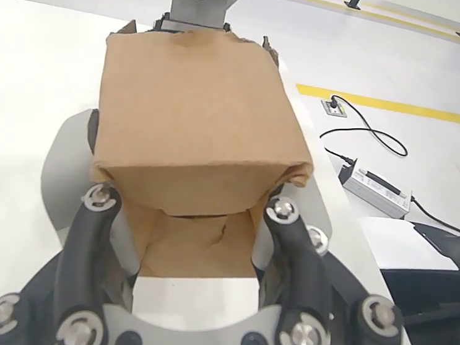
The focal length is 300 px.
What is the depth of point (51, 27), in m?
0.456
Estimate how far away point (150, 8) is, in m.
1.999
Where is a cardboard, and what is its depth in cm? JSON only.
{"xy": [200, 133], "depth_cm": 9.6}
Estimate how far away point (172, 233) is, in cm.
12.9
